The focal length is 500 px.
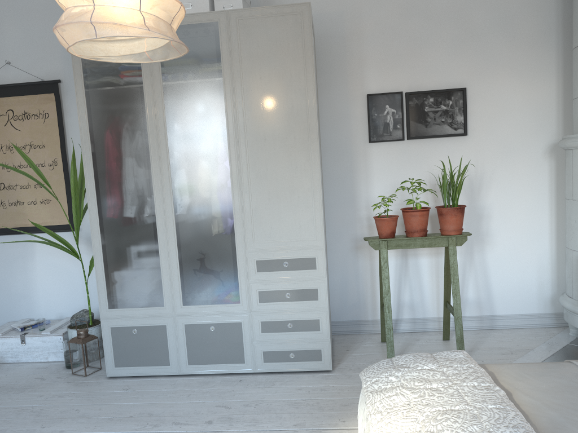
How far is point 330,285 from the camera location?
375 cm

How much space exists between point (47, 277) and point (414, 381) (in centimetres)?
334

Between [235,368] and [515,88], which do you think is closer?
[235,368]

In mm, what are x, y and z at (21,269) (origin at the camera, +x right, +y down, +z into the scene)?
(-2111, 344, 3945)

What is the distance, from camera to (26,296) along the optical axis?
397 centimetres

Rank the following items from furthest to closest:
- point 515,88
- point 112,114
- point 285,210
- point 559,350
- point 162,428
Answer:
point 112,114 > point 515,88 > point 559,350 > point 285,210 > point 162,428

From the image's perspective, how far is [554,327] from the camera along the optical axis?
358 centimetres

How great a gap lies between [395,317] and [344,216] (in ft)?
2.77

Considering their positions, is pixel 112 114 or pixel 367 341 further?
pixel 112 114

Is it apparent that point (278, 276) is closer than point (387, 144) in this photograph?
Yes

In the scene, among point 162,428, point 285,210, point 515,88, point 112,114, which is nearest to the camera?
point 162,428

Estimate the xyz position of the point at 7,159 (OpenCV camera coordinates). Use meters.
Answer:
(-2.15, -0.50, 3.81)

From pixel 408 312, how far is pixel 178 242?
309cm

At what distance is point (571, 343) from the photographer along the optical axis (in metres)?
3.25

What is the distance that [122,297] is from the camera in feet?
18.6

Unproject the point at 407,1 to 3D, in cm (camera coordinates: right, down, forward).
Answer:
(82, -156, 347)

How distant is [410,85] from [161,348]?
8.04 feet

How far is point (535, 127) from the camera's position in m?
3.50

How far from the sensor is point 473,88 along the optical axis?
11.5 feet

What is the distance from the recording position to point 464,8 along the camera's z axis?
345 centimetres

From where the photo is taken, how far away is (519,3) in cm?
341

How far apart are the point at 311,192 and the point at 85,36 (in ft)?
6.13

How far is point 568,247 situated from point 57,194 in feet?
11.9
